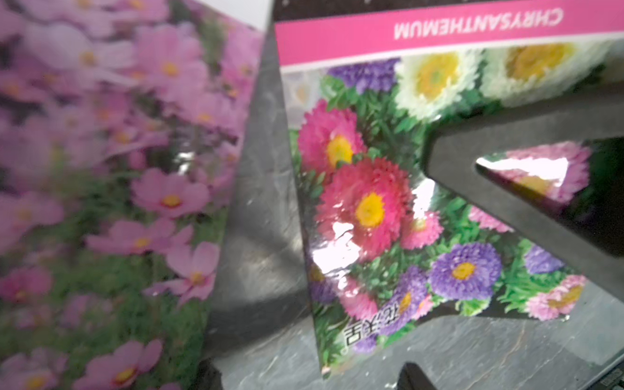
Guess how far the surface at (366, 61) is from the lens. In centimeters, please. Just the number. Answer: 8.3
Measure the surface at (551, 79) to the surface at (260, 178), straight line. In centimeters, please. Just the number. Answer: 8.4
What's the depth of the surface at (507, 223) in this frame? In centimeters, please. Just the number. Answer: 10.1
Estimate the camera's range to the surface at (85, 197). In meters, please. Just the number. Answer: 0.064
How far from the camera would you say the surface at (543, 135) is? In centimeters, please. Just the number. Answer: 8.8
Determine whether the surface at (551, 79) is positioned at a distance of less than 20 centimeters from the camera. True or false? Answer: True.
